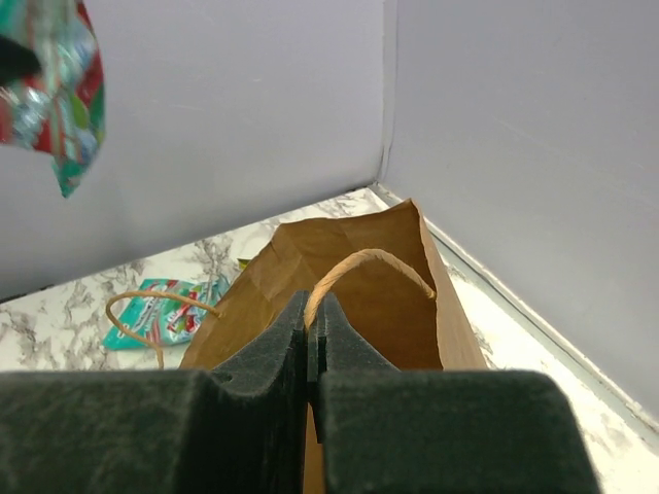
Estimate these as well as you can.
Locate a teal packet and estimate the distance from the camera (centimeters). Answer 'skip' if you can't see it.
(170, 309), 57 centimeters
Please determine how far apart the point at (462, 180) and the point at (33, 186) are. [centimeters] Leave out the unit.
66
Is the point at (72, 271) farther from the camera than the point at (644, 232), or is it the other way around?
point at (72, 271)
